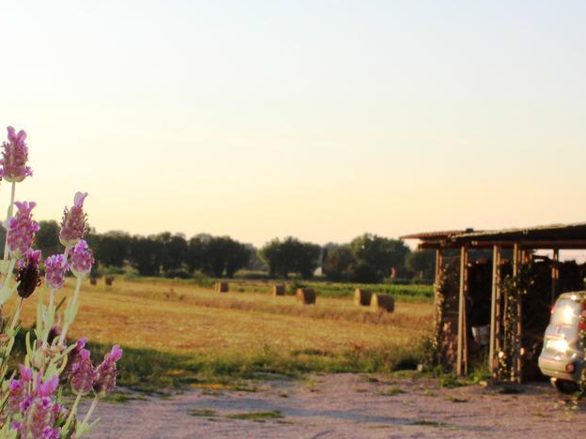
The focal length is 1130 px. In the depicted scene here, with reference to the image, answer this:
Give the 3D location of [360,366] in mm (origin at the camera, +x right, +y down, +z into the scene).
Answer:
(1475, 3229, 24618)

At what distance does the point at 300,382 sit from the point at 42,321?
18886mm

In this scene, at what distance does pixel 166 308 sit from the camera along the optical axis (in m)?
53.6

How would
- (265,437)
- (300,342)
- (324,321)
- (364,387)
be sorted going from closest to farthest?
(265,437) → (364,387) → (300,342) → (324,321)

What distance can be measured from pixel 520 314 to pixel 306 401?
5.36m

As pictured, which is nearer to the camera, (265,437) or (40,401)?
(40,401)

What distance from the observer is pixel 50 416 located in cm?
273

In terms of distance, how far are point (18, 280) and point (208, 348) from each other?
2689 centimetres

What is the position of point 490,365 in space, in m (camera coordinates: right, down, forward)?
(3.89, 2.87, 21.97)

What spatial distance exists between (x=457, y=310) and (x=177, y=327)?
15765 millimetres

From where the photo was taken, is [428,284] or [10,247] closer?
[10,247]

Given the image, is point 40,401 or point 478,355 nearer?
point 40,401

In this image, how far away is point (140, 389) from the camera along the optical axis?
63.4 ft

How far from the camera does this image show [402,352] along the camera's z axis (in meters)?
25.2

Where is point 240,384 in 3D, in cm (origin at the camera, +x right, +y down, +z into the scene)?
(-97, 306, 2084)

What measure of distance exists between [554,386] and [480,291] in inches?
191

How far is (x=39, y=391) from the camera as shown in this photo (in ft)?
9.04

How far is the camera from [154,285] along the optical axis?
3085 inches

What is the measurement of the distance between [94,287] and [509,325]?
5732cm

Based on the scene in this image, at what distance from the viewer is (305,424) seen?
49.9 ft

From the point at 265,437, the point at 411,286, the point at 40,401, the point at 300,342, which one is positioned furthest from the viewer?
the point at 411,286

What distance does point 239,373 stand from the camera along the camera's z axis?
2289 centimetres

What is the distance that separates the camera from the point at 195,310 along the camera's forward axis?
5254 cm
